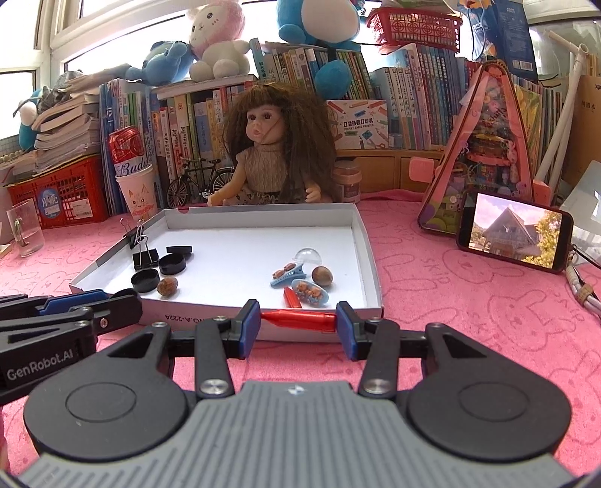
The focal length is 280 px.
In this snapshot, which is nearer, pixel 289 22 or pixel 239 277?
pixel 239 277

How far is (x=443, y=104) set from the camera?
494 mm

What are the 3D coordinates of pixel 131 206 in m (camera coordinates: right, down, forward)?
(-0.323, -0.064, 0.474)

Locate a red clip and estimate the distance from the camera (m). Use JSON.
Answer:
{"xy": [299, 320], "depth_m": 0.120}

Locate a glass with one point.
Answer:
(24, 227)

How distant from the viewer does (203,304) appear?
0.198 metres

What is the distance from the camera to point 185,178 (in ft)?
1.744

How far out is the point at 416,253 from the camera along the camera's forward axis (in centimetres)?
32.4

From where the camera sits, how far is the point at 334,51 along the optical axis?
18.45 inches

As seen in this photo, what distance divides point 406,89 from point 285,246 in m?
0.397

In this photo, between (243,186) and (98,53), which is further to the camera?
(98,53)

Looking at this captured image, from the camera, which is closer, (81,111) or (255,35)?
(81,111)

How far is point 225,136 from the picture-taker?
1.504ft

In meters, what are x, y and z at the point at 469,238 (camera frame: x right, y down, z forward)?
(0.222, -0.002, 0.314)

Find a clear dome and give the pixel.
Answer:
(307, 257)

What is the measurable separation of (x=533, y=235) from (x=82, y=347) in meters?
0.432

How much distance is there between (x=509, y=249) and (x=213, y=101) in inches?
22.59

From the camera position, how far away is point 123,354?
6.7 centimetres

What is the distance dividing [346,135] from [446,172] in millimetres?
228

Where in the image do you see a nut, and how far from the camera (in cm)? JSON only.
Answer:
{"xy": [322, 277], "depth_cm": 26.6}

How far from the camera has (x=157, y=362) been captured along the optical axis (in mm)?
63
